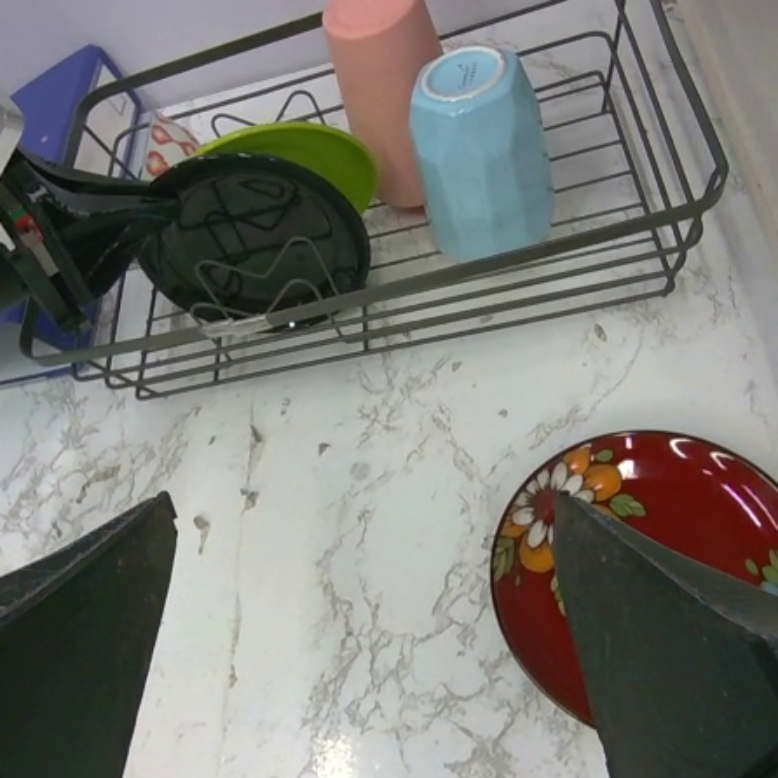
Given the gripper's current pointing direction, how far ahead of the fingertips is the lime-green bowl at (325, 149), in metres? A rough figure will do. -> 0.31 m along the approach axis.
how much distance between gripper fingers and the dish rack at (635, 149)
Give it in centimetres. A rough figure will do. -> The dish rack at (635, 149) is 43 cm away.
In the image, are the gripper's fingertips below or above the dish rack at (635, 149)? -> In the image, the gripper's fingertips are below the dish rack at (635, 149).
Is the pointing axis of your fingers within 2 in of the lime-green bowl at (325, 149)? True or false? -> False.
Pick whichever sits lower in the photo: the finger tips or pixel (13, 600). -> Pixel (13, 600) is lower in the photo.
